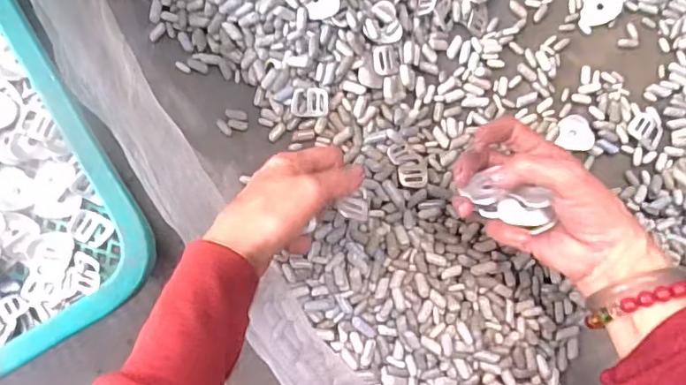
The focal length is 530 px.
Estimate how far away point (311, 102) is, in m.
0.46
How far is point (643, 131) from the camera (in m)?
0.48
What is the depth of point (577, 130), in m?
0.48
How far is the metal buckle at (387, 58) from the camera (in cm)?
46.8
